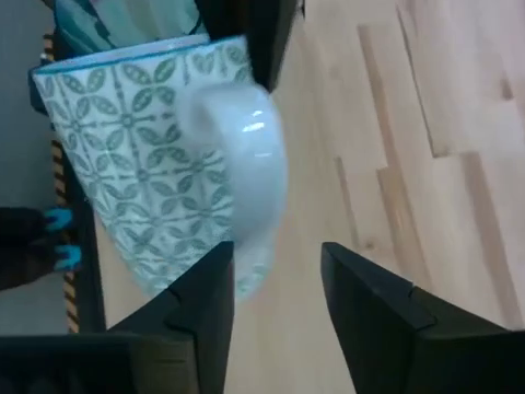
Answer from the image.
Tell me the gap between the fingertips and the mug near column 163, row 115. The straight-line distance between the gripper tips and the mug near column 163, row 115 is 0.060 metres.
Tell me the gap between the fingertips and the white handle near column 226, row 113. The straight-line distance between the gripper tips and the white handle near column 226, row 113 is 0.047 metres.
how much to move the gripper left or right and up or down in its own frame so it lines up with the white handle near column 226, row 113 The in-plane displacement from the gripper axis to the white handle near column 226, row 113 amounts to 0.018 metres left and 0.043 metres up.
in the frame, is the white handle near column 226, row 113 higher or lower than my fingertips The white handle near column 226, row 113 is higher in the frame.
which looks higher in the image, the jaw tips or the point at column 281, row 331 In the image, the jaw tips appear higher than the point at column 281, row 331.
